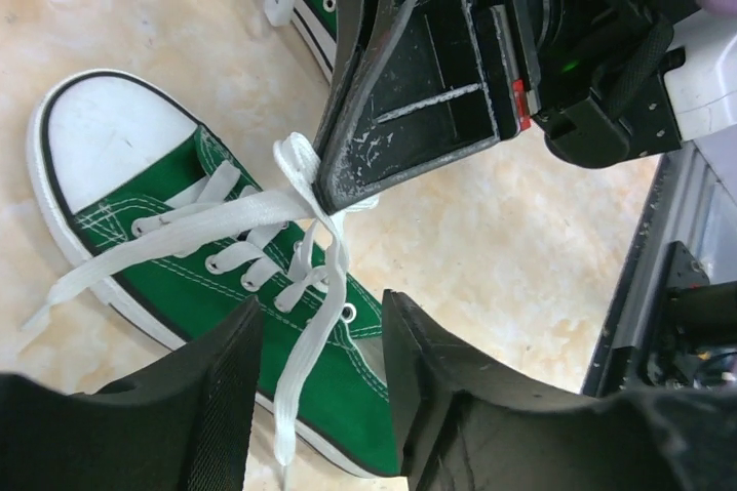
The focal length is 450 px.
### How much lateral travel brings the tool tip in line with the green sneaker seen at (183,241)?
5 centimeters left

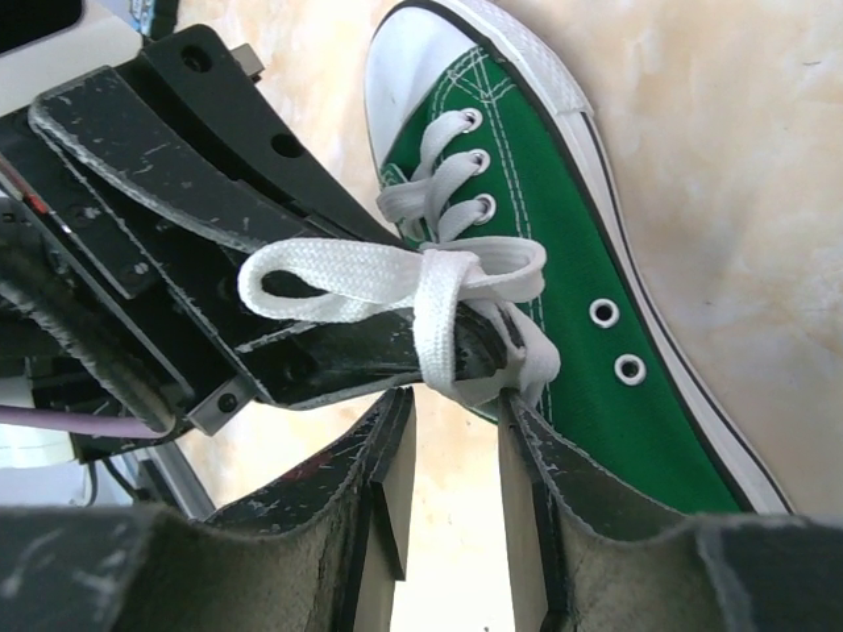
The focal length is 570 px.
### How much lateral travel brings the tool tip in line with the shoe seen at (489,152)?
1 centimeter right

